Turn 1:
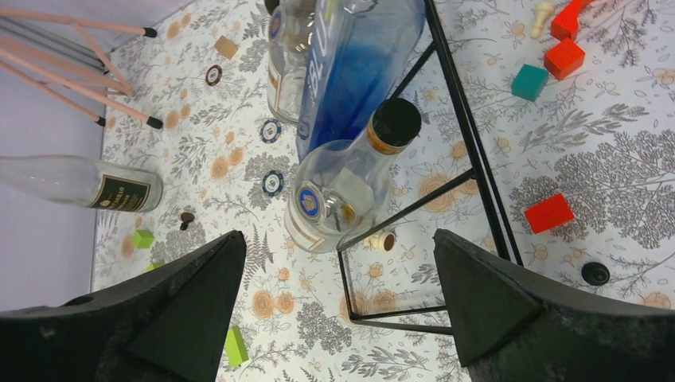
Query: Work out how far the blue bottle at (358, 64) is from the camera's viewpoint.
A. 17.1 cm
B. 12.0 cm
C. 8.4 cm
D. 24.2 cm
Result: D.
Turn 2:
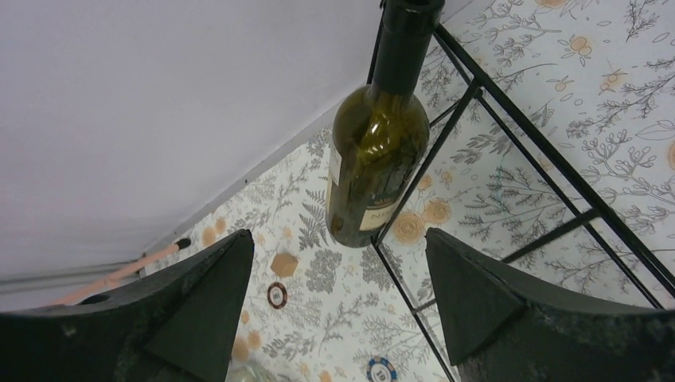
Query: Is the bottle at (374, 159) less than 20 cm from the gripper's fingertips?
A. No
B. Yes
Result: B.
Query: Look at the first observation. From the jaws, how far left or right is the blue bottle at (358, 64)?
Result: Right 1.3 cm.
